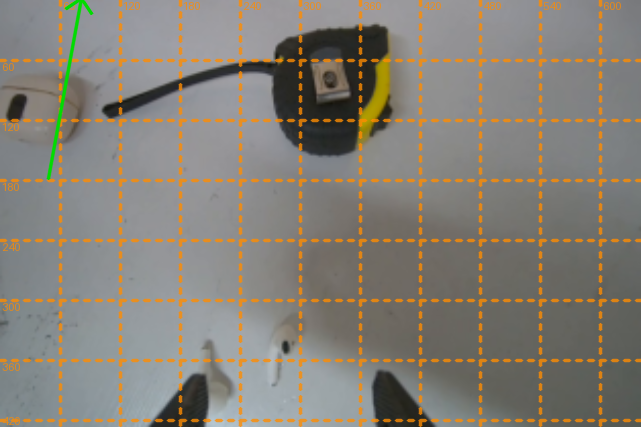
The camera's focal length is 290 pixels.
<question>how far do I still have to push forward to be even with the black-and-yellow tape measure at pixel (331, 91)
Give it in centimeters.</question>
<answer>Still 11.2 cm.</answer>
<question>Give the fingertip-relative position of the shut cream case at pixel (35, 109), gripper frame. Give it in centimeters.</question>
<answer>Shift 16.9 cm left, 6.8 cm up and 14.5 cm forward.</answer>
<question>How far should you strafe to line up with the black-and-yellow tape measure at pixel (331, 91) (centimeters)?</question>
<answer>Looks like 2.5 cm right.</answer>
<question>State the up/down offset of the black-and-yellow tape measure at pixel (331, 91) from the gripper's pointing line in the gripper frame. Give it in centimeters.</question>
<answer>7.9 cm up in the wrist view.</answer>
